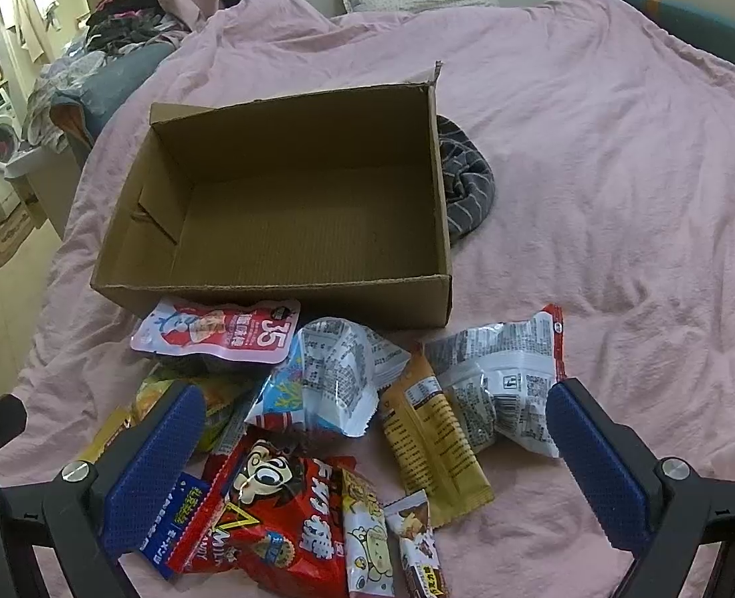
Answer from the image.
Operator: When you look at this photo, can you tell me which of the two, the small brown bar at (424, 564) or the striped grey cloth at (464, 182), is positioned farther away from the camera that took it? Tell me briefly.
Robot: the striped grey cloth
Operator: When you look at this photo, can you tell me which of the two, the red bag at (287, 537) or the gold bar at (437, 440), is positioned farther away from the camera that took it? Tell me briefly.
Robot: the gold bar
Operator: When you look at this photo, can you tell me which of the two, pixel (117, 374) or the pink pouch at (220, 336), is positioned farther away from the camera that took it? Tell me briefly.
Robot: pixel (117, 374)
Operator: When you look at this photo, can you tell me which of the two, pixel (390, 426) or pixel (78, 19), is positioned farther away from the camera that took it? Tell me briefly.
Robot: pixel (78, 19)
Operator: When you look at this photo, can you tell me which of the two, pixel (204, 499) or pixel (296, 152), is positioned farther away from the camera that took it? Tell me briefly.
Robot: pixel (296, 152)
Operator: When you look at this photo, can you tell me which of the two, pixel (43, 102) or pixel (726, 190), is positioned farther away from the camera that took it? Tell me briefly.
Robot: pixel (43, 102)
Operator: What's the as-the-crow-flies distance from the gold bar at (437, 440) to the red bag at (287, 537), in meters? Tell me briefly.
Robot: Around 0.104 meters, point to point.
